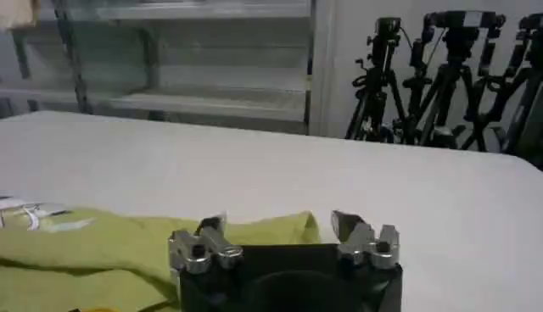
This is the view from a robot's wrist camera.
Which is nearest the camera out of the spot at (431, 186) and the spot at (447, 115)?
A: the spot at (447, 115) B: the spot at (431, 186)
B
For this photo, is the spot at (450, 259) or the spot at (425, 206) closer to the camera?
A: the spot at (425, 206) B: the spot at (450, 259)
B
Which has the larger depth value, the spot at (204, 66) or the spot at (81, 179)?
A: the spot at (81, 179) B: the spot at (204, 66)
B
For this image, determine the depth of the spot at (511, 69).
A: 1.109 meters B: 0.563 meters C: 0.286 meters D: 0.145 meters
A
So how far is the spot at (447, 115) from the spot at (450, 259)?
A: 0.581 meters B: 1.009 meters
B
